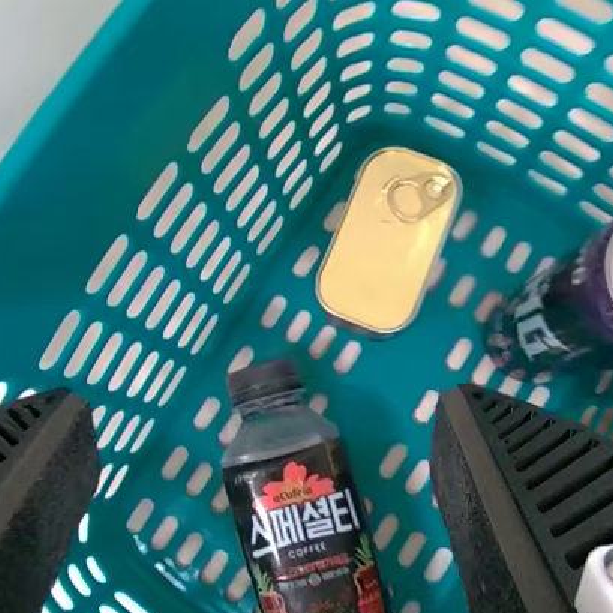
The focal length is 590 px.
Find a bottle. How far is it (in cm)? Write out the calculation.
Location: (313, 562)
Endpoints: (243, 548), (359, 513)
Span in the image = √((359 − 243)² + (548 − 513)²) = 121 px
Actual span ≈ 5.9 cm
Depth = focal length × actual span ÷ span in the image = 590 × 5.9 ÷ 121 = 28.8 cm
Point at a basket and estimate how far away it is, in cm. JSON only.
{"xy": [6, 248], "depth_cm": 17.1}
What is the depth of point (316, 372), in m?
0.36
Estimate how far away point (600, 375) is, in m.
0.32
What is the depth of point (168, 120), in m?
0.21
